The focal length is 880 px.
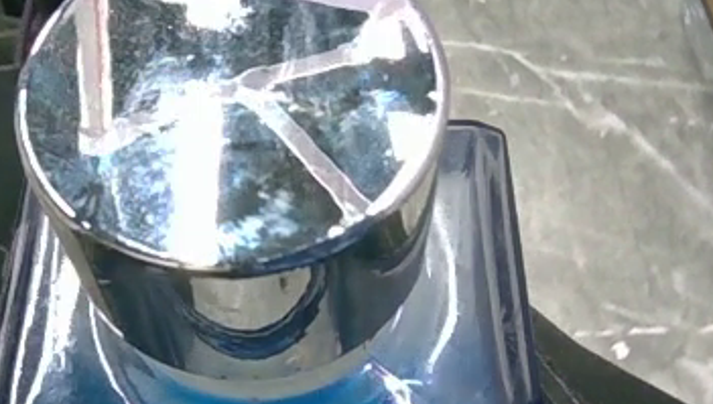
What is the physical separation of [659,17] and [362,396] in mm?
447

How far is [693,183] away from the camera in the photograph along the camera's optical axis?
1.440 feet

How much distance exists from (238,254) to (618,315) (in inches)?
14.90

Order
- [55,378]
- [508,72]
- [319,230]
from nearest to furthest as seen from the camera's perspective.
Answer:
[319,230]
[55,378]
[508,72]

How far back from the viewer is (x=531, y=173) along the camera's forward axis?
45.8cm

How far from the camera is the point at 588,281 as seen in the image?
427mm

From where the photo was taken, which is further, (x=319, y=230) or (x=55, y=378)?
(x=55, y=378)

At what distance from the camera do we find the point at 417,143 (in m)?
0.07

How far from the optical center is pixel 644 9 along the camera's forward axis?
49.0 cm

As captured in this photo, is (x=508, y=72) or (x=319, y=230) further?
(x=508, y=72)

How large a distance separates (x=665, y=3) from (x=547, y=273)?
0.564 feet

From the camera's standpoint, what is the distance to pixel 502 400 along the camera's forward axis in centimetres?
9.1

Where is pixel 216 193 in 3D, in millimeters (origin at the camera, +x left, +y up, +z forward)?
(11, 1, 68)

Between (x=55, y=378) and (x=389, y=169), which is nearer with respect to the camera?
(x=389, y=169)

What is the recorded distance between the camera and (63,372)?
9.3 cm

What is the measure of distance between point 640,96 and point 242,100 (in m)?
0.43

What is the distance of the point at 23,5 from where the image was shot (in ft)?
1.78

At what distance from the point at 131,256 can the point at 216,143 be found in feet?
0.04

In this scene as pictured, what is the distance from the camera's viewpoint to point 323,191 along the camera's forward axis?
6.8cm

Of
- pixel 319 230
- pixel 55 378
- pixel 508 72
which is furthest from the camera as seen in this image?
pixel 508 72

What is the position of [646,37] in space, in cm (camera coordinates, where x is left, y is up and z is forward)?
(-15.6, 8.9, 48.0)

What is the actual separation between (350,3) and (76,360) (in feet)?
0.16

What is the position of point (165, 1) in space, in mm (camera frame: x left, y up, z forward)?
(18, 18, 79)
